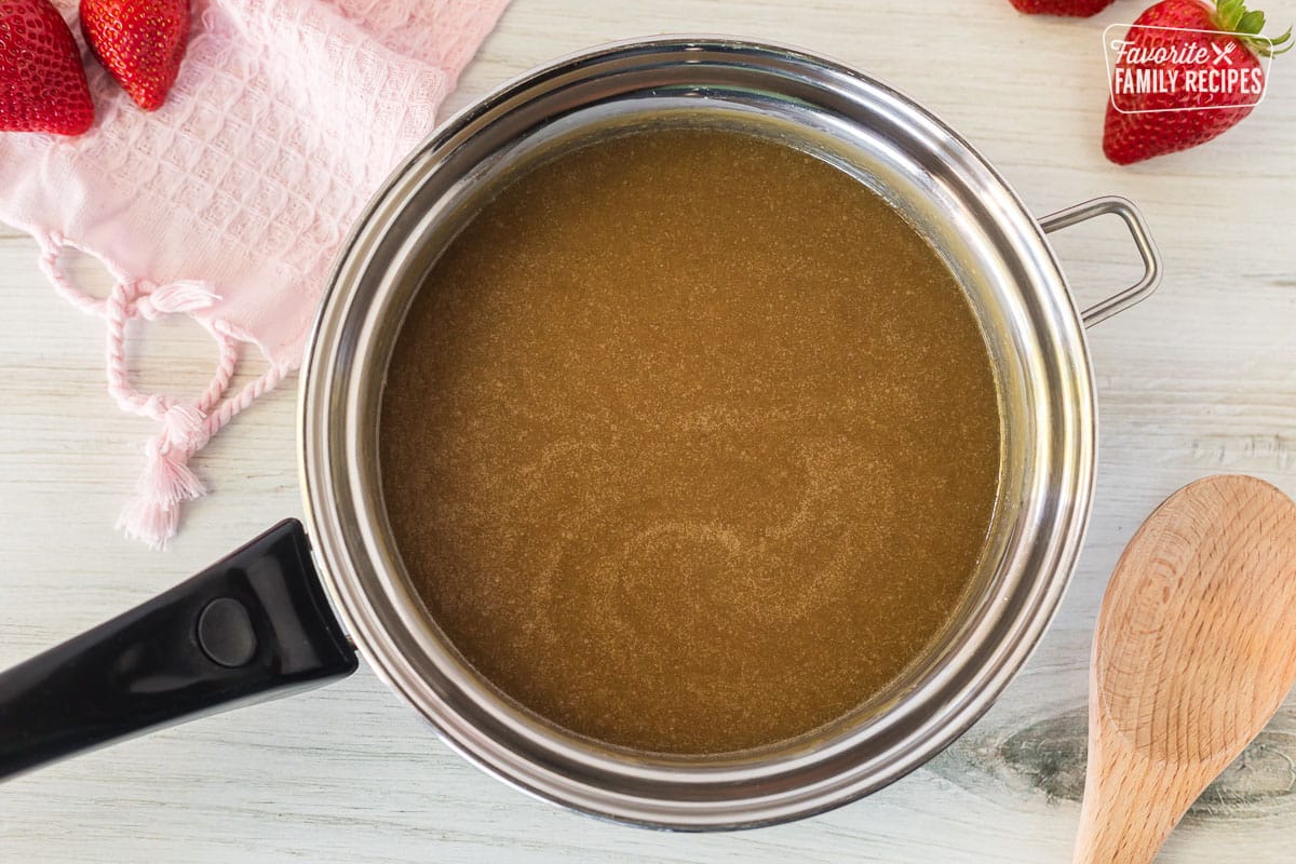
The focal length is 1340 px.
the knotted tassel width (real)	0.02 m
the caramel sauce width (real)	0.20 m
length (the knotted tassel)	0.05 m
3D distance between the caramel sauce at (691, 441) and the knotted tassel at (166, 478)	0.17 m
